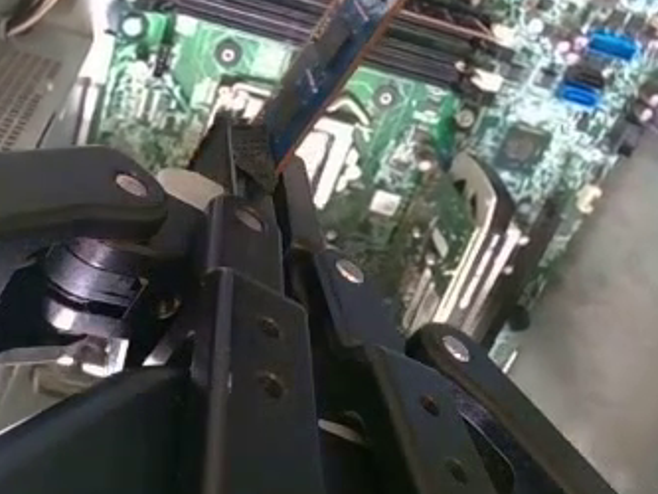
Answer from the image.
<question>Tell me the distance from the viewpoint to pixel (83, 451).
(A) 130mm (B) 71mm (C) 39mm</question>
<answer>B</answer>
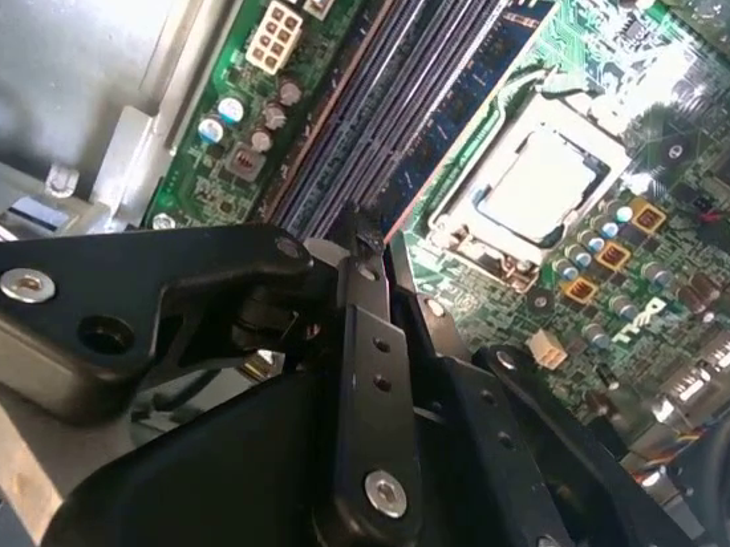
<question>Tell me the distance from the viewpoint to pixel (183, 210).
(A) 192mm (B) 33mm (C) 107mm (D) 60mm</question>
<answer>A</answer>
